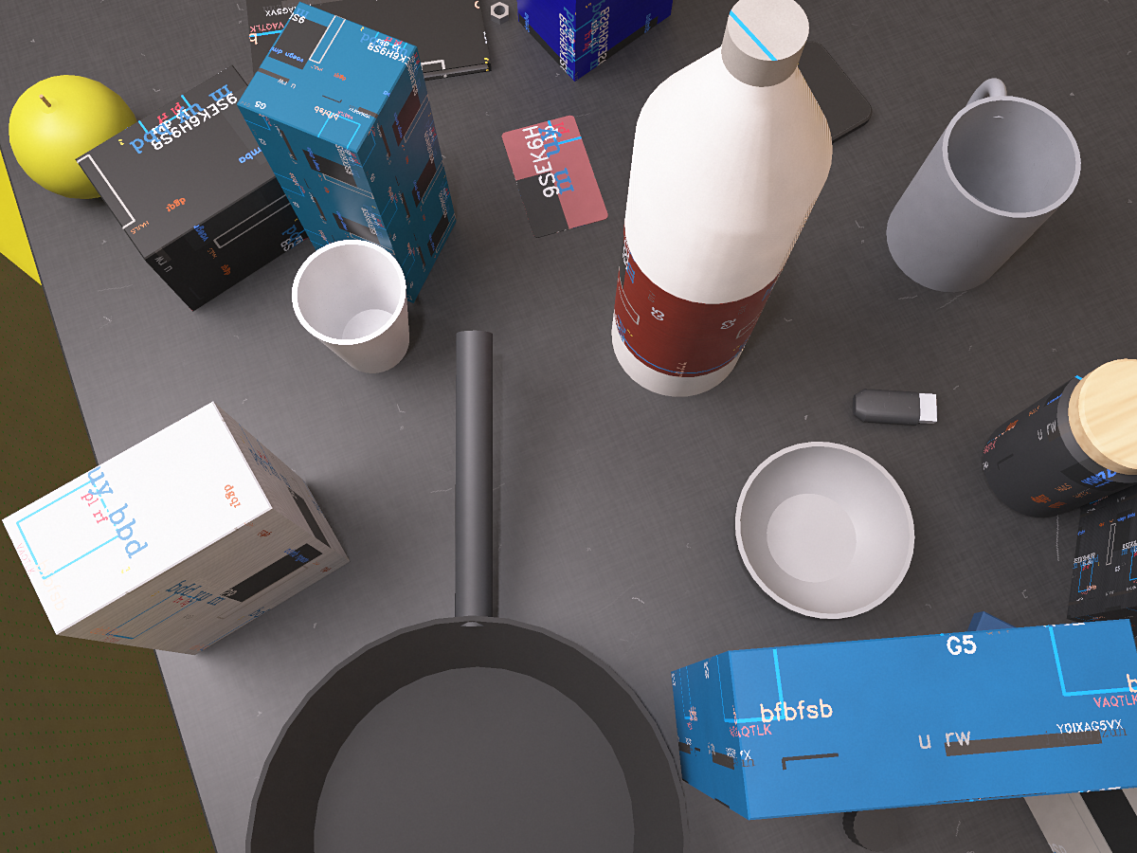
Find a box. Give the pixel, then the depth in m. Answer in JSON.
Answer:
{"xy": [175, 539], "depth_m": 0.450}

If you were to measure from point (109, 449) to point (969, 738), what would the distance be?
532 mm

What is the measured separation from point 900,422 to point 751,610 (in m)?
0.156

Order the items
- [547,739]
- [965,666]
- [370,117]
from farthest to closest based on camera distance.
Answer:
[547,739] → [370,117] → [965,666]

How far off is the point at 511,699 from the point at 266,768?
14.3 cm

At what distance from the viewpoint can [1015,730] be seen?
379 mm

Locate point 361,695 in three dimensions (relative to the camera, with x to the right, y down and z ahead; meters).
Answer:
(-0.122, 0.158, 0.579)

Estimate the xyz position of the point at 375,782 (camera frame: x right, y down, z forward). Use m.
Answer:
(-0.113, 0.209, 0.580)

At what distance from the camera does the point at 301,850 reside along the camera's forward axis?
0.561 metres

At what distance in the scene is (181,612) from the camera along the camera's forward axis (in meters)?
0.514

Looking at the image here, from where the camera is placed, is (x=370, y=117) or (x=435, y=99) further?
(x=435, y=99)

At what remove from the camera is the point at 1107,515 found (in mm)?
593

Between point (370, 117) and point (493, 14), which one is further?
point (493, 14)

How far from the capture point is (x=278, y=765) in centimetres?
54.9

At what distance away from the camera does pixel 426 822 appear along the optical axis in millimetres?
574

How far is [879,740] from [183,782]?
3.934 feet

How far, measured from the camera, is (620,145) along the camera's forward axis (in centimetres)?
70.2

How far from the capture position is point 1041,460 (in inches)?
22.03
